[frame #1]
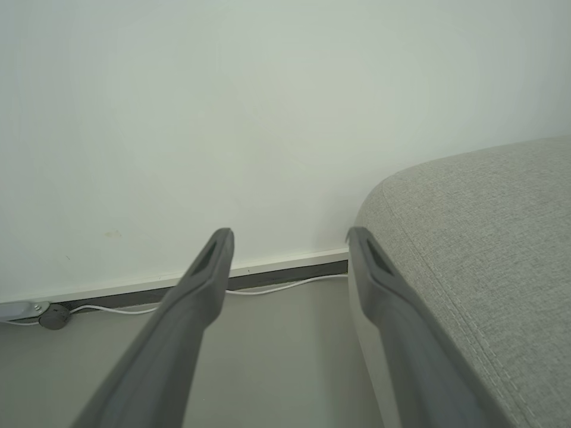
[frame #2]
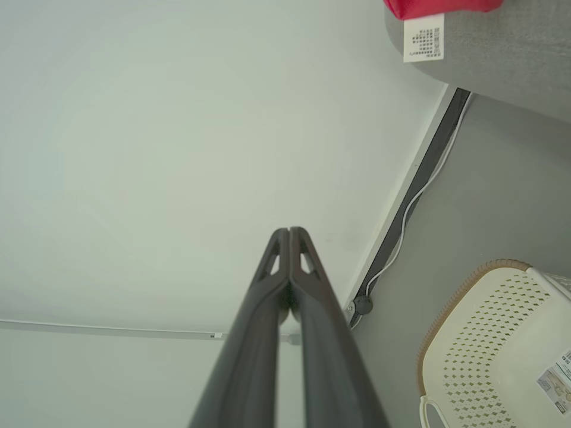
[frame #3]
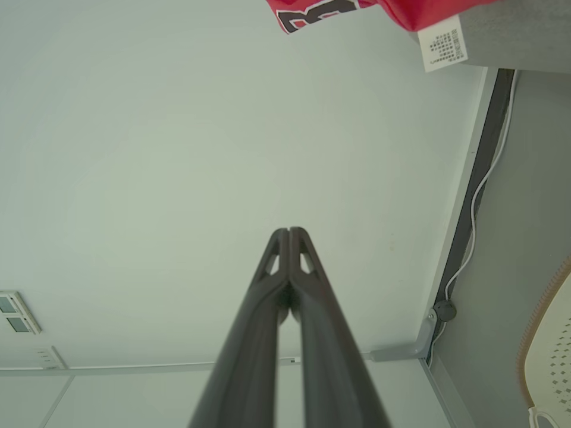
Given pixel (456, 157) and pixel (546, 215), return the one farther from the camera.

Of pixel (456, 157) and pixel (546, 215), the one sitting further away is pixel (456, 157).

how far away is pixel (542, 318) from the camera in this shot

Measured from the camera, pixel (542, 318) is 395 millimetres away.

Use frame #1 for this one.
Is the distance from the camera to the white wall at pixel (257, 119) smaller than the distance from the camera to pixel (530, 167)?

no

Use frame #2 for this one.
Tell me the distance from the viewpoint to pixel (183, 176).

Pixel (183, 176) is at a depth of 615 millimetres.

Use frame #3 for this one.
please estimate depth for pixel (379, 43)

In camera coordinates, pixel (379, 43) has a depth of 516 millimetres.

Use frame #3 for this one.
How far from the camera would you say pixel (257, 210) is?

Pixel (257, 210) sits 658 millimetres from the camera.

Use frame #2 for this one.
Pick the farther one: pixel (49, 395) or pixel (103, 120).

Looking at pixel (49, 395) and pixel (103, 120), the one further back is pixel (49, 395).

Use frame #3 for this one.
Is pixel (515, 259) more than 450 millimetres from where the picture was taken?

yes

